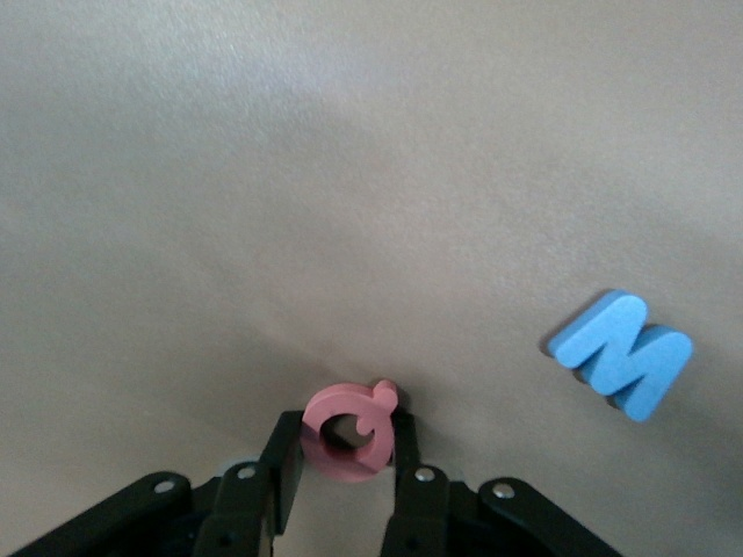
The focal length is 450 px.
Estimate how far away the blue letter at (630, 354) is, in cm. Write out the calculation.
Real span: about 3.6 cm
Endpoints: (580, 315), (670, 385)
Apparent span = sqrt((670 - 580)^2 + (385 - 315)^2) = 114 px
Distance from the camera = focal length * real span / apparent span = 450 * 3.6 / 114 = 14.2 cm
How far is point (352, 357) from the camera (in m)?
0.151
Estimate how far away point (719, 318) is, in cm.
14.6
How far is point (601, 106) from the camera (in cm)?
13.6
